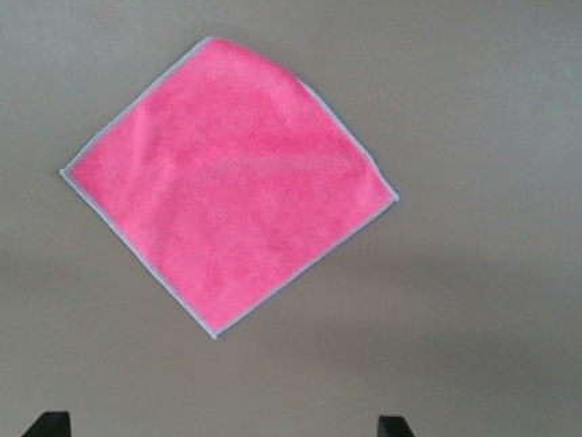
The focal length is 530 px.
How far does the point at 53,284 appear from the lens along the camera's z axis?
1.738ft

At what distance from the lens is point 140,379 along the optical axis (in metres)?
0.551

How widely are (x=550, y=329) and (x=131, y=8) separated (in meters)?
0.521

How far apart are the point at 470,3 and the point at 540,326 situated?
1.071ft

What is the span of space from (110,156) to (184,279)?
0.470 feet

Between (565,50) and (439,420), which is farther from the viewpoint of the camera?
(439,420)

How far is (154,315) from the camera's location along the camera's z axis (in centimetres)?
53.8

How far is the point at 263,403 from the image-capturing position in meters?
0.558

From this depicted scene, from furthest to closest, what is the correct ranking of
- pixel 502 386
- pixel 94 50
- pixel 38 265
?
pixel 502 386
pixel 38 265
pixel 94 50

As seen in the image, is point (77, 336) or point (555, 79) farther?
point (77, 336)

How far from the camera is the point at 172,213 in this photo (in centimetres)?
51.8

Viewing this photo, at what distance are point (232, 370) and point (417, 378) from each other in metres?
0.197

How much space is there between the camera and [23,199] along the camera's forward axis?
51.3 centimetres

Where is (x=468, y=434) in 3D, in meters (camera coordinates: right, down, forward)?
(0.193, 0.236, 0.569)

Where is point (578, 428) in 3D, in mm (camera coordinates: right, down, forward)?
(309, 226, 569)

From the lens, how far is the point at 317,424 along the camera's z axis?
1.850 ft

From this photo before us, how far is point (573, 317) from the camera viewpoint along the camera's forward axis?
546 mm

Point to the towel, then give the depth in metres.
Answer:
(221, 200), 0.517 metres
